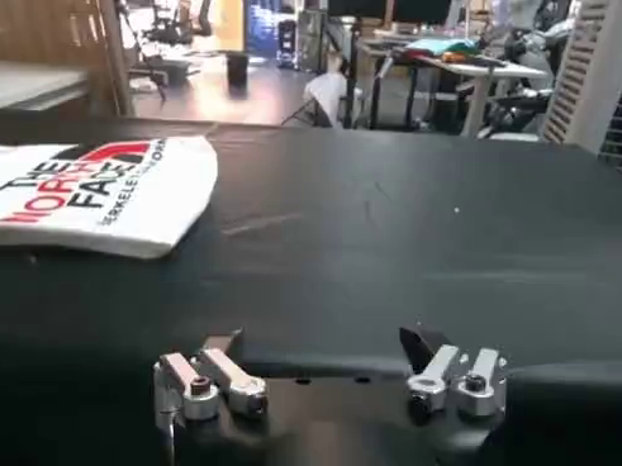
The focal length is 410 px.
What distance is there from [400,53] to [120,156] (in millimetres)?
1949

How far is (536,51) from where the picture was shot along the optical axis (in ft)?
8.236

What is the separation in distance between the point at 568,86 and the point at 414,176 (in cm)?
114.9

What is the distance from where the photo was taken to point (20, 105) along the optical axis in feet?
3.036

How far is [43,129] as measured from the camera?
2.241ft

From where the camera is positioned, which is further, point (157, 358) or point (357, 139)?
point (357, 139)

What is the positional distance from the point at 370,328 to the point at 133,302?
0.184m

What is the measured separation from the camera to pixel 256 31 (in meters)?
6.598

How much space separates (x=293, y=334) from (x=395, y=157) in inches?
17.03

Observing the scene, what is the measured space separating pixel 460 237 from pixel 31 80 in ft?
3.774

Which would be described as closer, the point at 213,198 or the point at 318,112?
the point at 213,198

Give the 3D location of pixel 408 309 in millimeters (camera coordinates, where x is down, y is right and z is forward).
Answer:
(61, 78, 330)

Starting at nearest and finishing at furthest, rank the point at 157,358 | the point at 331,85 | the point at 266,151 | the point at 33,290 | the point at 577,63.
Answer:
the point at 157,358, the point at 33,290, the point at 266,151, the point at 577,63, the point at 331,85

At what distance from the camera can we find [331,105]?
11.332ft

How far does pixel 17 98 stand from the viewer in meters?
0.918

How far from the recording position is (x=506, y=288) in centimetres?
36.2

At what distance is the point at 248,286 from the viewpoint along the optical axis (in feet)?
1.136

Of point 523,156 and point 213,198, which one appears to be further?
point 523,156

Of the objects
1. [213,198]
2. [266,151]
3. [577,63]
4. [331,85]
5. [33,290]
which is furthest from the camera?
[331,85]

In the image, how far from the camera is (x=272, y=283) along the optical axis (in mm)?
352

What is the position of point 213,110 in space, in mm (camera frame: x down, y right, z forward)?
(-1240, -994, 4190)

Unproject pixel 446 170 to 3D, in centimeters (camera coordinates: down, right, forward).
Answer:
(-9.4, 20.3, 62.2)

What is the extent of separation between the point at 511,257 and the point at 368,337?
197 mm
